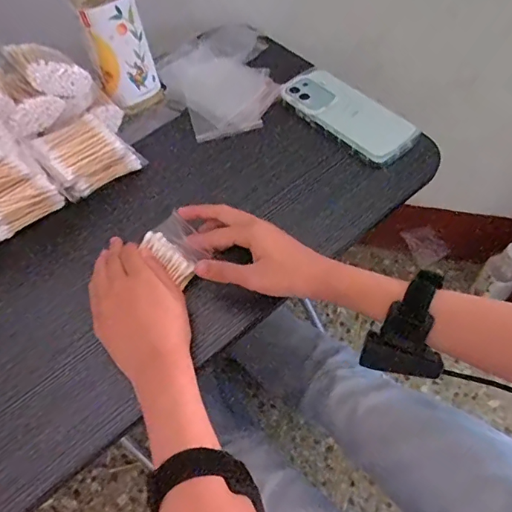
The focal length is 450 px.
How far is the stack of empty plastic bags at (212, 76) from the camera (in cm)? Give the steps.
Opposite edges: (161, 81), (267, 45)
True span: about 13.9 cm
Span in pixels = sqrt((267 - 161)^2 + (81 - 45)^2) = 112 px
Depth = focal length * true span / span in pixels = 450 * 13.9 / 112 = 55.8 cm
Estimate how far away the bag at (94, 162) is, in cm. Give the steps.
Opposite edges: (29, 142), (145, 163)
True span: about 12.3 cm
Span in pixels = sqrt((145 - 29)^2 + (163 - 142)^2) = 118 px
Depth = focal length * true span / span in pixels = 450 * 12.3 / 118 = 46.9 cm
